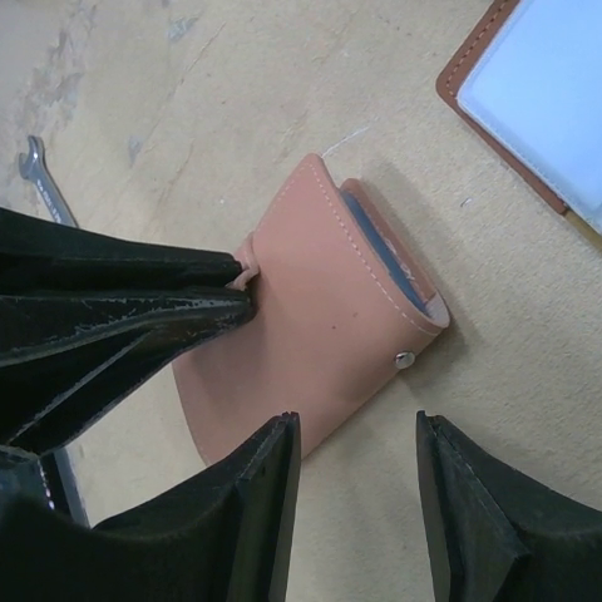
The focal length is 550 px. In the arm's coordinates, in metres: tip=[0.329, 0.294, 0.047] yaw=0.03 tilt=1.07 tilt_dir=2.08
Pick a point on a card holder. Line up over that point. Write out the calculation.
Card holder: at (350, 316)
Going straight down, the gripper lands at: (428, 396)
Error right in the image ≈ -0.011 m
Error up in the image ≈ 0.025 m
Image right, in the arm's axes = (cos(yaw), sin(yaw)) = (cos(0.03), sin(0.03)) = (1.000, 0.030)
Image up, in the arm's axes = (-sin(yaw), cos(yaw)) = (-0.030, 1.000)
Move = error right × image right + error up × image up = -0.011 × (1.000, 0.030) + 0.025 × (-0.030, 1.000) = (-0.012, 0.025) m
Target = tip + move = (0.329, 0.294) + (-0.012, 0.025) = (0.317, 0.319) m
Distance to move = √((-0.012)² + 0.025²) = 0.028 m
Lined up to begin with (within 0.02 m)? 0.028 ≥ 0.02, so no
